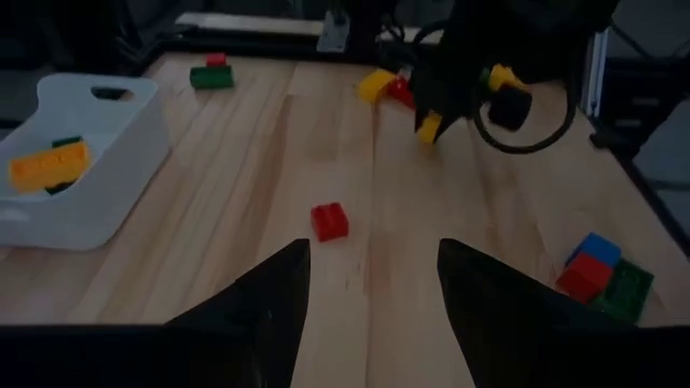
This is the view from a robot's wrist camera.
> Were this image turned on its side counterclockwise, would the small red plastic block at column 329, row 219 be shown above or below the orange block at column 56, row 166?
above
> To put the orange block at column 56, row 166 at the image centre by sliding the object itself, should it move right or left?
right
